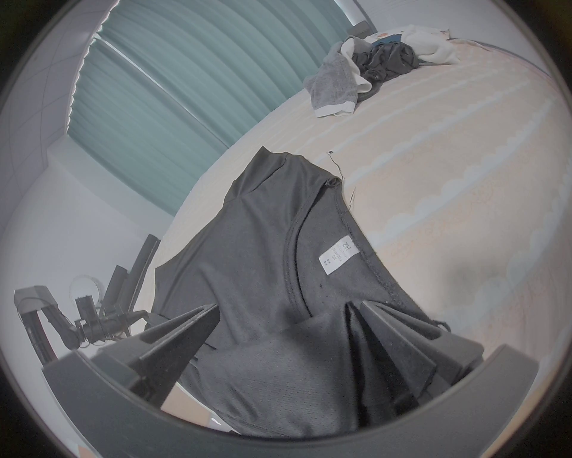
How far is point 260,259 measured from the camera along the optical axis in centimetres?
17.4

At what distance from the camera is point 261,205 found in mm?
237

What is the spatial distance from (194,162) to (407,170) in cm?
209.3

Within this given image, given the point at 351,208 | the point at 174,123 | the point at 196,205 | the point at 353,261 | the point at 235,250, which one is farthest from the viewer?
the point at 174,123

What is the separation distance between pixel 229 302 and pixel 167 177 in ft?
7.736

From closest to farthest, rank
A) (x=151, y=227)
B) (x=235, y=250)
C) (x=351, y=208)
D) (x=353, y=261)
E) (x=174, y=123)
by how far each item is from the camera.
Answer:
1. (x=353, y=261)
2. (x=351, y=208)
3. (x=235, y=250)
4. (x=174, y=123)
5. (x=151, y=227)

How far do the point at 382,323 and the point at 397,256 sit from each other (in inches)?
2.03

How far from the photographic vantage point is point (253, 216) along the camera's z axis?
0.775 ft

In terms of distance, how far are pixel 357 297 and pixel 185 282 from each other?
0.323 m

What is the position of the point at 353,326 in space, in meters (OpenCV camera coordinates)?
(0.042, 0.059, 0.081)

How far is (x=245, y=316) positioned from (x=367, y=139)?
0.259m

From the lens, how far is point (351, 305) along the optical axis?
0.303 ft

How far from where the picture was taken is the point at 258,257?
179 mm

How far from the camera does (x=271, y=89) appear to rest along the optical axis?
111.4 cm

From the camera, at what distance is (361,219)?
12.8 cm

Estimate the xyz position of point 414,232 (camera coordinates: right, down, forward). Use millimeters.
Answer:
(93, 3, 92)

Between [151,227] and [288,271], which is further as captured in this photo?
[151,227]

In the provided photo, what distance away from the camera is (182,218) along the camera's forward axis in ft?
2.489

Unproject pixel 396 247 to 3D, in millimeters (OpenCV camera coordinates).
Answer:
(79, 13, 96)

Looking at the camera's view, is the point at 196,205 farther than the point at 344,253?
Yes

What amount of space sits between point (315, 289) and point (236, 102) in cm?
171.8

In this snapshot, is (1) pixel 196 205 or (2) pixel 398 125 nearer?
(2) pixel 398 125

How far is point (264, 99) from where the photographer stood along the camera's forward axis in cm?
117.8
